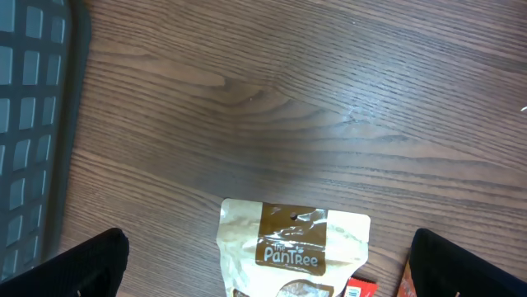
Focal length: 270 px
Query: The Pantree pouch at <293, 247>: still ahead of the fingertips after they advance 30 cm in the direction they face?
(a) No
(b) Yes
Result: (a) No
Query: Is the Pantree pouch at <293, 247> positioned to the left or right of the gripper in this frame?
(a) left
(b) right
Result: (b) right
